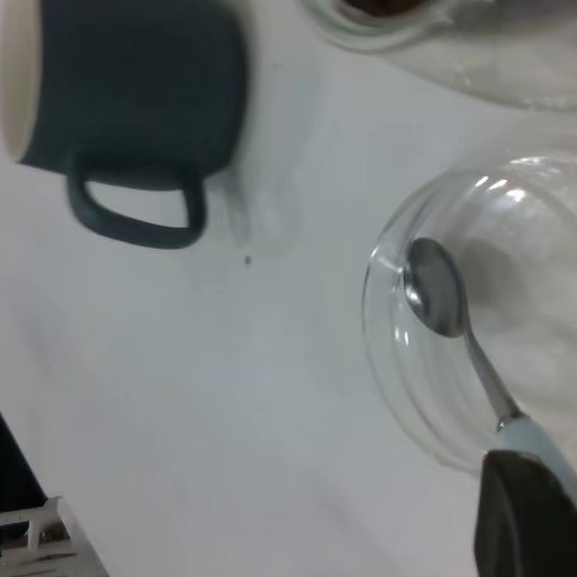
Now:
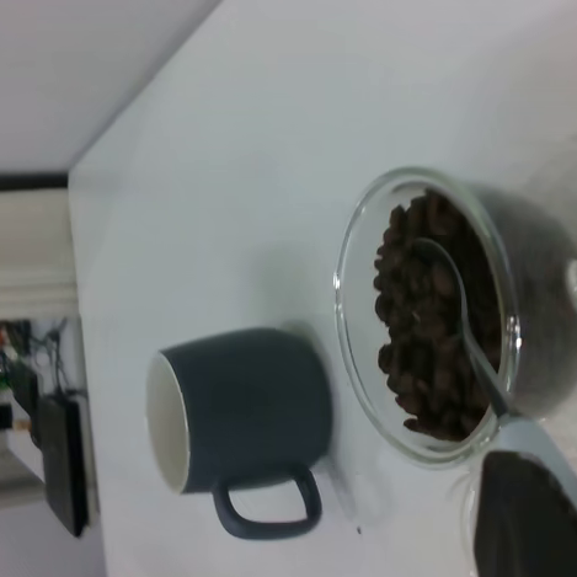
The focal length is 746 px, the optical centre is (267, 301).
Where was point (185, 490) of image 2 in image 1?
[26, 158]
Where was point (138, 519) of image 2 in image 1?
[6, 251]
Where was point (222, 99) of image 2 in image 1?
out of view
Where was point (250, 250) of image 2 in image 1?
out of view
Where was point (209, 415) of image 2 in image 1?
[77, 55]
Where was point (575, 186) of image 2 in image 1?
out of view
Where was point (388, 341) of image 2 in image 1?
out of view
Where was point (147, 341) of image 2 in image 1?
hidden
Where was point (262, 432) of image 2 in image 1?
[148, 103]
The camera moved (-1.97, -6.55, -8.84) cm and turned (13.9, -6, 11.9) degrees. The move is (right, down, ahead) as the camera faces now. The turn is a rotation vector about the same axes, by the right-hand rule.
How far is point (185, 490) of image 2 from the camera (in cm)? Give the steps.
In image 1: (26, 158)
Lens distortion: small
With the camera's turn undone = (26, 158) rotated by (-13.9, 6, -11.9) degrees = (107, 384)
Shift in y = 384 - 490 = -106 px
Pixels from centre = 384 - 301 = 83 px
Depth = (focal length * move down - pixels from centre * move ahead) / shift = (746 * (-6.55) - 83 * (-8.84)) / (-106) = (-4886.3 - (-733.72)) / (-106) = -4152.58 / (-106) = 39.2 cm
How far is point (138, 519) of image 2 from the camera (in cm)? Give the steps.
In image 1: (6, 251)
Lens distortion: small
With the camera's turn undone = (6, 251) rotated by (-13.9, 6, -11.9) degrees = (100, 478)
Shift in y = 478 - 519 = -41 px
Pixels from centre = 478 - 301 = 177 px
Depth = (focal length * move down - pixels from centre * move ahead) / shift = (746 * (-6.55) - 177 * (-8.84)) / (-41) = (-4886.3 - (-1564.68)) / (-41) = -3321.62 / (-41) = 81.0 cm
